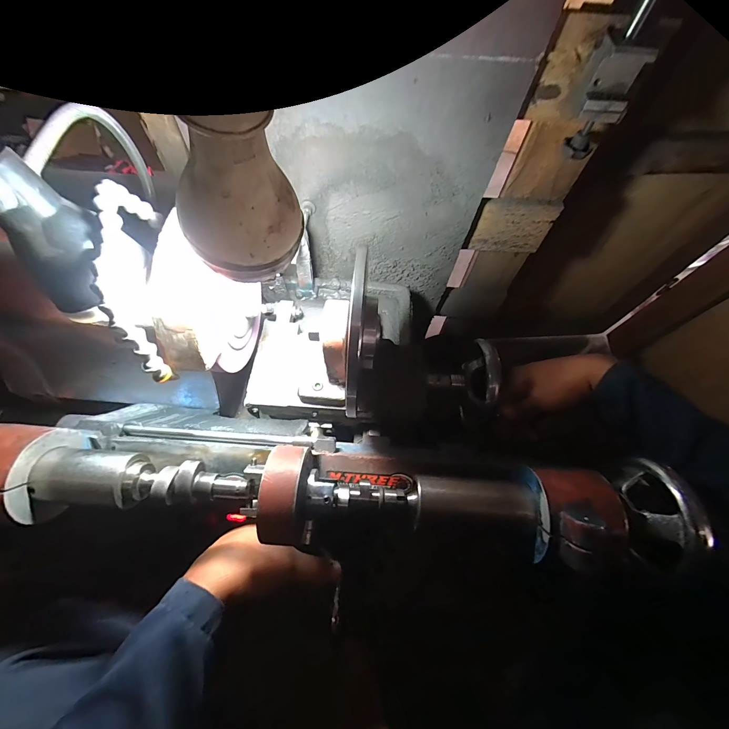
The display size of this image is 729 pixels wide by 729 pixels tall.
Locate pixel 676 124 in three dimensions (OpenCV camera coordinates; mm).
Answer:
(632, -486, 667)

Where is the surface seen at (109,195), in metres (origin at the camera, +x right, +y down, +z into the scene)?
(-0.200, -0.132, 0.258)

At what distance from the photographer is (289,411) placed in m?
0.439

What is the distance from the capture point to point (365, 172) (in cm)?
49.5

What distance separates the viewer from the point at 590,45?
363 mm

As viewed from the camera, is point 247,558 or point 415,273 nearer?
point 247,558

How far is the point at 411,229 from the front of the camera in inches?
22.82

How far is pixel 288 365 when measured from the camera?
0.464 meters

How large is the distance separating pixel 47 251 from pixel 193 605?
297mm

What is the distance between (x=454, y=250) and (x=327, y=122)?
0.971ft

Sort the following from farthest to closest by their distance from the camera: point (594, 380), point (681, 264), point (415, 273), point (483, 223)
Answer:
point (681, 264)
point (415, 273)
point (483, 223)
point (594, 380)

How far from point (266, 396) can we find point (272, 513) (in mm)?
204

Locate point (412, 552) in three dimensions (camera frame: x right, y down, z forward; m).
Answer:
(0.102, 0.397, 0.696)

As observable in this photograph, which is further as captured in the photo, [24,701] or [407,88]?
[407,88]

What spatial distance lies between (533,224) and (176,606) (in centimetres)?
70.2

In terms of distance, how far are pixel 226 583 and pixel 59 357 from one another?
39.0 cm

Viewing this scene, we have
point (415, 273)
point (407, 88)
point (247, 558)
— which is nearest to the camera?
point (247, 558)

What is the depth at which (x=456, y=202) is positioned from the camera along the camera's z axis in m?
0.527

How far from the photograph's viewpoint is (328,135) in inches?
17.87

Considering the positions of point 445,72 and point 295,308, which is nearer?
point 445,72

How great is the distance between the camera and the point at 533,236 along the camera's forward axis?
59.4cm

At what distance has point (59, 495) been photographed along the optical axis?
298 mm

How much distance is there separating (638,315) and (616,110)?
98.0 centimetres
